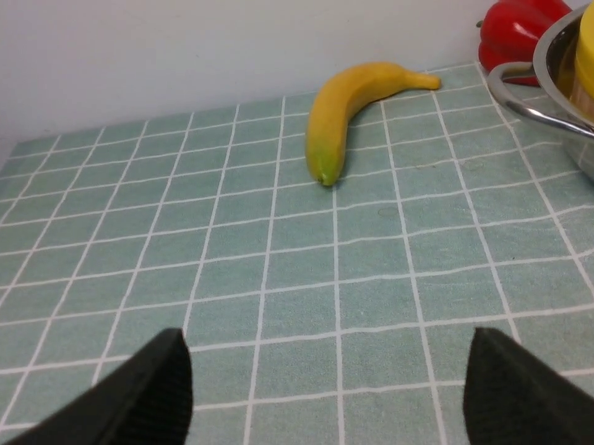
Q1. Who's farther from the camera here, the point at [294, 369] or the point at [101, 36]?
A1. The point at [101, 36]

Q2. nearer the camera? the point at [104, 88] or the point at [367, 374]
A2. The point at [367, 374]

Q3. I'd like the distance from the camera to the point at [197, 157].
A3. ~45.7 cm

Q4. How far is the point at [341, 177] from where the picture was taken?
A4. ~39.9 cm

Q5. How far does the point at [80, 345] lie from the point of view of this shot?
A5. ~31.7 cm

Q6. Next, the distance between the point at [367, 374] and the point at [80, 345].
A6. ~16.2 cm

